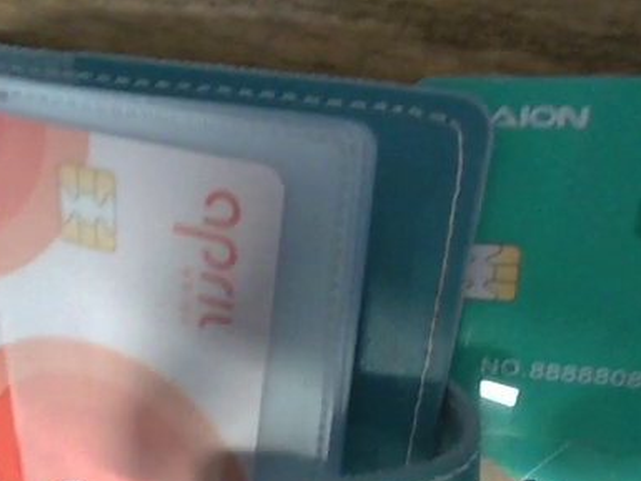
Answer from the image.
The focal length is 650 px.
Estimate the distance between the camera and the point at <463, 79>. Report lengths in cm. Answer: The point at <463, 79> sits about 9 cm away.
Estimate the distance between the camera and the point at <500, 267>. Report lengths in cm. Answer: The point at <500, 267> sits about 9 cm away.
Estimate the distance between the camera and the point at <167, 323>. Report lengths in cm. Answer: The point at <167, 323> sits about 9 cm away.
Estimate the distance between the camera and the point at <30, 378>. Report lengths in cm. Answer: The point at <30, 378> sits about 10 cm away.
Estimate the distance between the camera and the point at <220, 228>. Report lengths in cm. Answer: The point at <220, 228> sits about 8 cm away.
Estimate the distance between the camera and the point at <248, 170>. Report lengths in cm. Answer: The point at <248, 170> sits about 8 cm away.
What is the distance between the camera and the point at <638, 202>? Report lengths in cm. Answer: Estimated at 9 cm.
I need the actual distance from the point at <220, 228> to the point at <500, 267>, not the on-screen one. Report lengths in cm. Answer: About 4 cm, straight-line.
